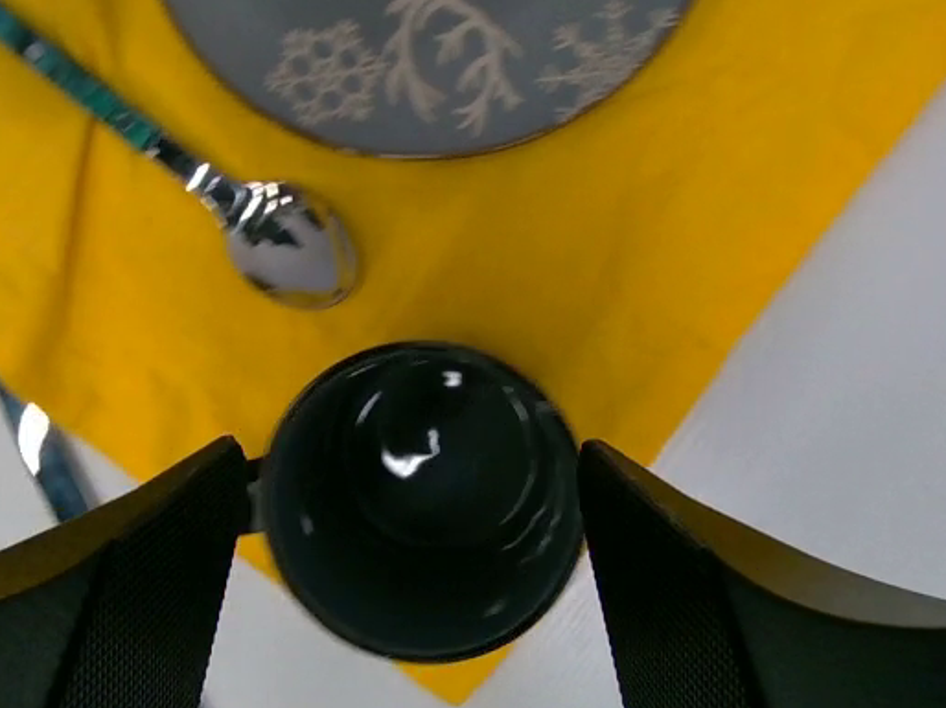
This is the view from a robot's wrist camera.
If the wrist camera rolled 180 degrees about its lens axis, on which side of the knife at pixel (43, 447) would the dark cup at pixel (420, 515) appear, left or right?
A) right
B) left
B
Scanning this photo from bottom to top, which of the dark cup at pixel (420, 515) or the spoon at pixel (289, 243) do you reach last?
A) the dark cup
B) the spoon
B
If you walked around to the far side and faced the camera, would the knife at pixel (43, 447) be on your left or right relative to the spoon at pixel (289, 243)?
A) right
B) left
A
